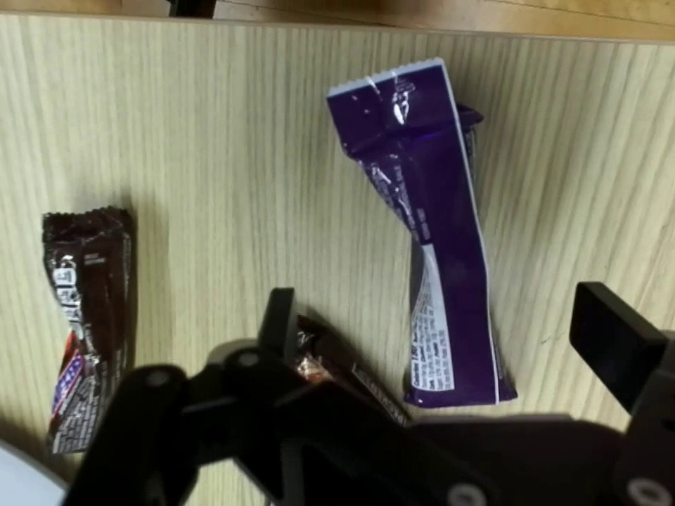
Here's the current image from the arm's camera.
[request] What's the camera's distance to point (428, 167)?
[reply] 16.1 cm
[request] I want to know how far point (59, 62) is from the camera.
[reply] 20.8 cm
[request] Is point (516, 195) more than 50 cm from where the picture was taken?
[reply] no
[request] How far is point (59, 62) to point (172, 88)?
[reply] 4.8 cm
[request] Camera-to-point (223, 135) range?
[reply] 21.0 cm
[request] Report the point-to-point distance between point (516, 195) and point (550, 260).
[reply] 3.1 cm
[request] What is the distance between the camera and point (550, 260)?
[reply] 21.0 cm
